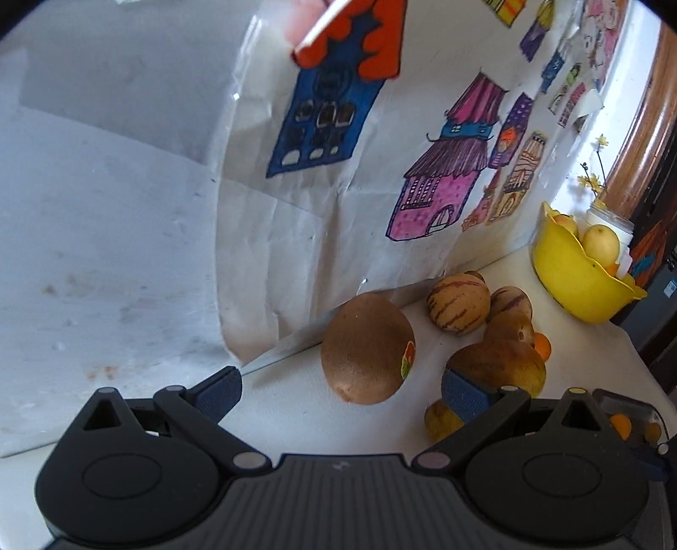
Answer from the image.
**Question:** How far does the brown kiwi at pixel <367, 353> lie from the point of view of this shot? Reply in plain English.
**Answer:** The estimated depth of the brown kiwi at pixel <367, 353> from the camera is 6.2 inches.

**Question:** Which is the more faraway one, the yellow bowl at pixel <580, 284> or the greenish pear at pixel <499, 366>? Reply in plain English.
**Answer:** Of the two, the yellow bowl at pixel <580, 284> and the greenish pear at pixel <499, 366>, the farther is the yellow bowl.

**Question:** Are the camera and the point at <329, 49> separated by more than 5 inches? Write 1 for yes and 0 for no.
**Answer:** 0

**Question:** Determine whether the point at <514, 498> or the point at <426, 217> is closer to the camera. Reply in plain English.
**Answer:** In the comparison between the point at <514, 498> and the point at <426, 217>, the closer to the camera is the point at <514, 498>.

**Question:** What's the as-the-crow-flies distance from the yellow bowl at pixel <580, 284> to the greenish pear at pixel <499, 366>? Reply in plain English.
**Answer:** A string stretched from the yellow bowl at pixel <580, 284> to the greenish pear at pixel <499, 366> would measure 10.5 inches.

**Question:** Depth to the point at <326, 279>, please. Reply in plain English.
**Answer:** From the viewpoint of this photo, the point at <326, 279> is 5.8 inches away.

